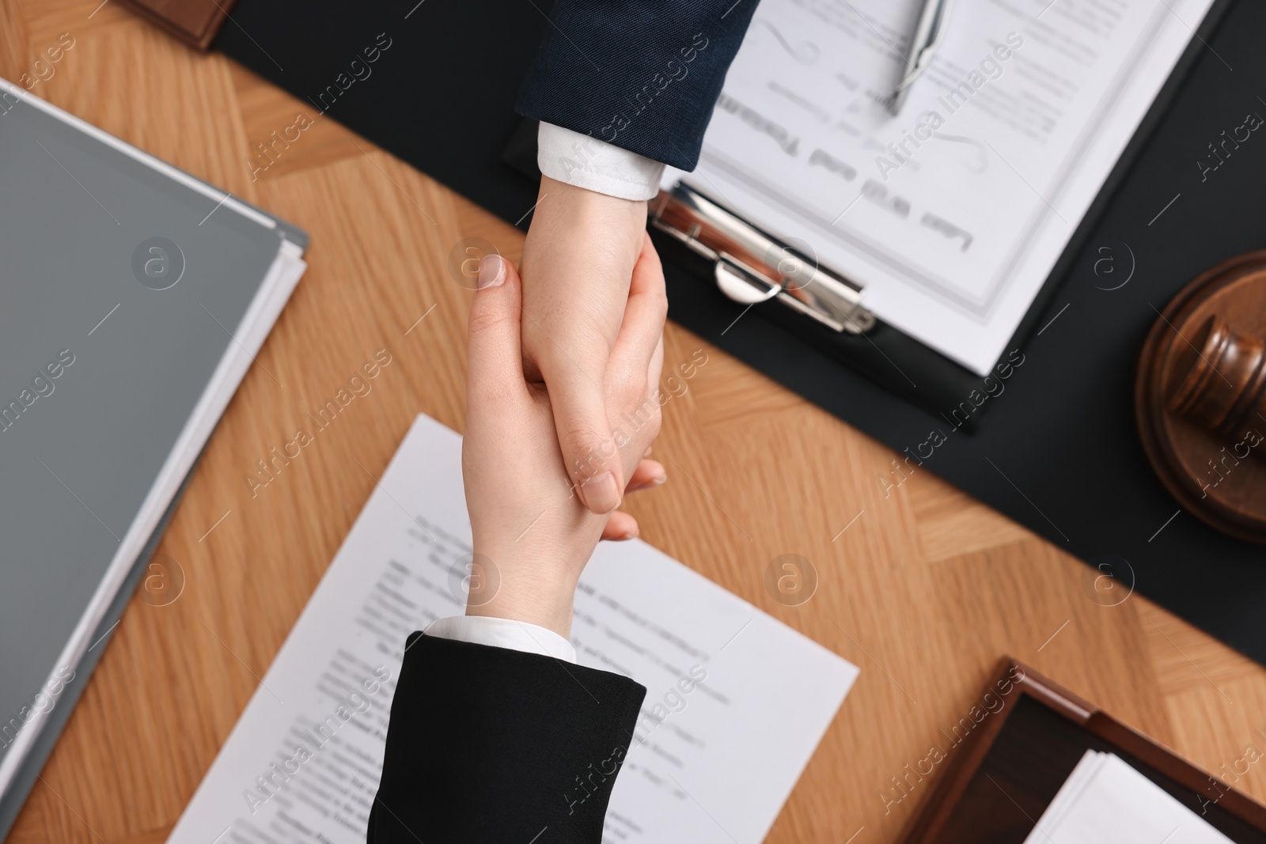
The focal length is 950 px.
**How far is the white shirt cuff seen at (503, 635) from where the picture was taken in metres? Just the number.**
0.42

**dist the metal clipboard clip seen at (757, 262) to the white shirt cuff seen at (503, 635) in metres? Just the number.**
0.22

**Can you tell if the metal clipboard clip is more than 0.7 metres away from the camera?**
no

**Estimate the camera's range to point (254, 602). Use metres. Just the number.**
0.52

**Give the depth of point (698, 669) relative to the camera. Use metres. Just the number.**
0.50

**Please report the distance between the lens and point (1005, 661). Use metres. Just the number.**
0.49

**How far does point (51, 282) lie from the point of view of this shot in metres? Just the number.**
0.50

